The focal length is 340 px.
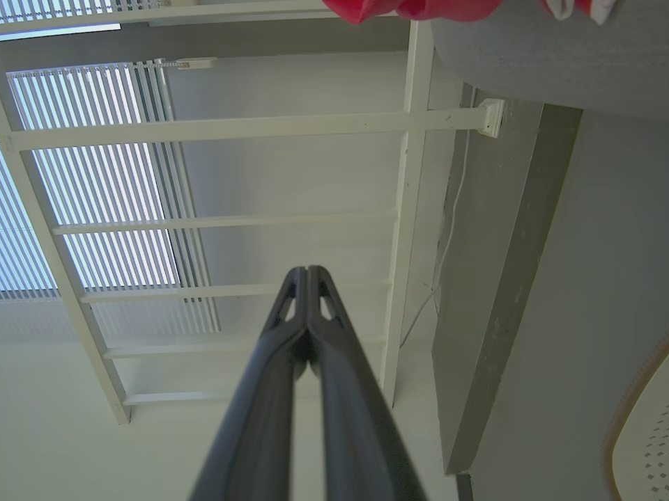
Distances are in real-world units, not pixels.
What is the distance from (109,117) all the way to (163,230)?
32.9 cm

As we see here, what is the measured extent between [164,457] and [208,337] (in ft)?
1.234

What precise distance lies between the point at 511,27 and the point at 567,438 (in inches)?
27.90

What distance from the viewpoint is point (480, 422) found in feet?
3.093

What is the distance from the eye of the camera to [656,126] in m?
0.454

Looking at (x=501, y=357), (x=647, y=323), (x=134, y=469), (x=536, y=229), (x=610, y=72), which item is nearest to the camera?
(x=610, y=72)

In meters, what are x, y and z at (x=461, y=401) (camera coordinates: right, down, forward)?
(0.356, 0.425, 0.992)

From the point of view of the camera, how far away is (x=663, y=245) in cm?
46.4

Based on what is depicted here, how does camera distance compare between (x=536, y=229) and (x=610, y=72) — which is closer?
(x=610, y=72)

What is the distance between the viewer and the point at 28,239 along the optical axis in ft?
3.081

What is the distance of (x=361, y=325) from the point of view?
1.057 m

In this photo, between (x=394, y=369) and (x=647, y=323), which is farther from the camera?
(x=394, y=369)

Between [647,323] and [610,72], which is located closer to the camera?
[610,72]

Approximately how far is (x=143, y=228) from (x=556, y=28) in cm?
96.2

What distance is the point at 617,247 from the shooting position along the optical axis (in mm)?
528

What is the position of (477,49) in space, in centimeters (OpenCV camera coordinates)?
(11.8, -16.6, 29.0)

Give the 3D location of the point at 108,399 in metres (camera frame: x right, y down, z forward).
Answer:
(-0.696, 0.465, 0.971)

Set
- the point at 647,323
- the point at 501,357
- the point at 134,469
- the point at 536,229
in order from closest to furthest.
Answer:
the point at 647,323 → the point at 536,229 → the point at 501,357 → the point at 134,469

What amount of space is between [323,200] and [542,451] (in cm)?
77.5

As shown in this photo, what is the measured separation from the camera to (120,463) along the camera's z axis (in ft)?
3.111

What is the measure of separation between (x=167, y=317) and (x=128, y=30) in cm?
79.6

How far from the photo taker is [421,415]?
44.22 inches

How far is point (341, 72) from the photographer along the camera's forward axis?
861 millimetres
